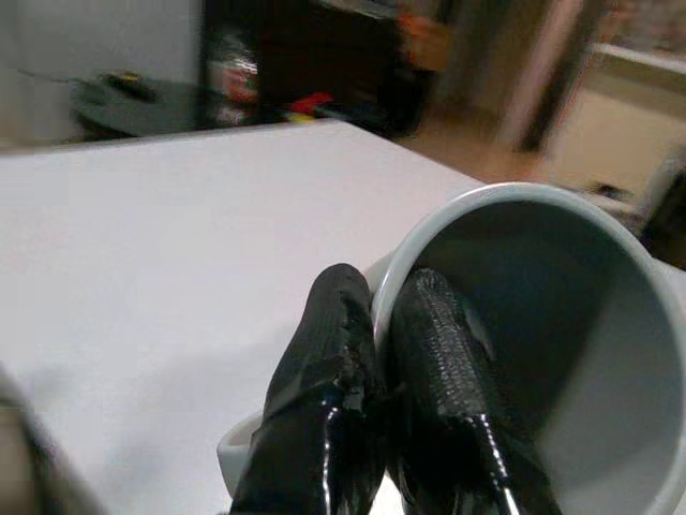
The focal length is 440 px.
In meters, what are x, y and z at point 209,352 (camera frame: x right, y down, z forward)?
(-0.087, 0.062, 0.280)

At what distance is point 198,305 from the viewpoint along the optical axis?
0.315 m

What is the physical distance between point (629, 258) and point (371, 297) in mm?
54

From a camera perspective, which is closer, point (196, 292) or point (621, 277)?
point (621, 277)

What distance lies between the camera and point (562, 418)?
0.109 m

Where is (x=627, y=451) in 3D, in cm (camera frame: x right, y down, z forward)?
(6.1, 4.1, 9.2)

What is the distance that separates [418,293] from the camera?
76 mm

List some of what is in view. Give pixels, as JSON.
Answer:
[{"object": "white cup", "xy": [535, 353]}]

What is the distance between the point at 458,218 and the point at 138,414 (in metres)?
0.220

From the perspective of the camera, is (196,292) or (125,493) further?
(196,292)

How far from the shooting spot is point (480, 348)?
0.065 metres

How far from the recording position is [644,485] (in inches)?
3.38

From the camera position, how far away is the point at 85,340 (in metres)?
0.265

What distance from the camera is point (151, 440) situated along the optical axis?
22.5 centimetres

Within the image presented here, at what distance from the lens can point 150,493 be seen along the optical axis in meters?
0.206

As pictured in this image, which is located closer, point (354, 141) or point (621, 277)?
point (621, 277)

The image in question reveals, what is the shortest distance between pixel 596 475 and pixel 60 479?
225 mm

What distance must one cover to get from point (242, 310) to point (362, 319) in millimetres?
262
